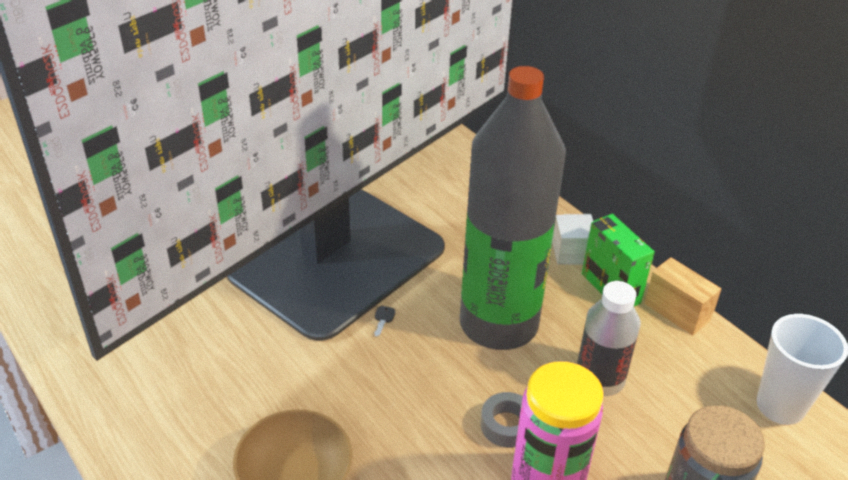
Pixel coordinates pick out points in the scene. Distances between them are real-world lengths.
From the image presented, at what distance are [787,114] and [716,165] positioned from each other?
156 millimetres

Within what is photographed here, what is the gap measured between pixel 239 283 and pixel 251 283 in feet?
0.044

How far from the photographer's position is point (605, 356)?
0.901m

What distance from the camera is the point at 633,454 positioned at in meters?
0.888

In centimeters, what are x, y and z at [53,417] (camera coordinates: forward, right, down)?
(90.5, -36.3, 17.4)

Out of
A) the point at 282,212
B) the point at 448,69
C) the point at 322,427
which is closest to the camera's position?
the point at 322,427

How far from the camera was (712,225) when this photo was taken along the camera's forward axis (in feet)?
4.654

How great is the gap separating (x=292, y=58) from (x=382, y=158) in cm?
21.7

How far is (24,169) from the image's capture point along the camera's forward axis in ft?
3.937

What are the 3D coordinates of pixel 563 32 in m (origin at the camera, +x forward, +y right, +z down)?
(1.520, 0.230, -0.341)

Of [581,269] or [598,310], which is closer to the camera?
[598,310]

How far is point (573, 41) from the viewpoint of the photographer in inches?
59.42

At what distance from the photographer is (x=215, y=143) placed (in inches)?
32.84

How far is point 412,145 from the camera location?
1.084 m

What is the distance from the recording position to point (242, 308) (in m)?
1.022

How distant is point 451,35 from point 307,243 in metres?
0.286

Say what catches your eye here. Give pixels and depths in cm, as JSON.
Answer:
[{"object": "box", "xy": [616, 257], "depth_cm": 100.1}, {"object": "key", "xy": [383, 317], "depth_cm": 101.1}]
